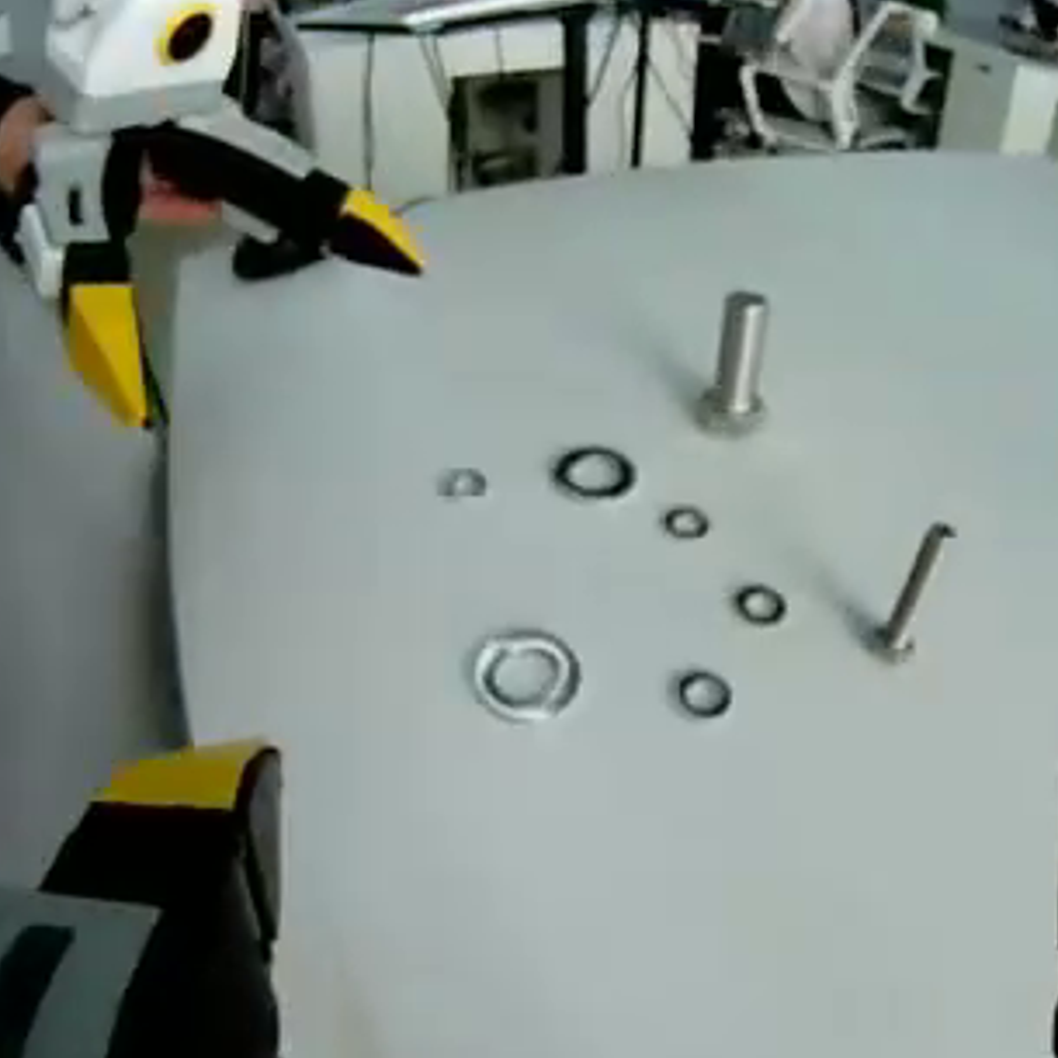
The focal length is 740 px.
> Going by the photo, to move the large silver bolt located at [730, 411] to where the washer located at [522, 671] is, would you go right or left?
(A) left
(B) right
(A) left
> Based on the image, is the washer more than 50 mm across?
(A) Yes
(B) No
(B) No
> Considering only the vertical axis of the image, is the large silver bolt down or up from the washer?
(A) down
(B) up
(B) up
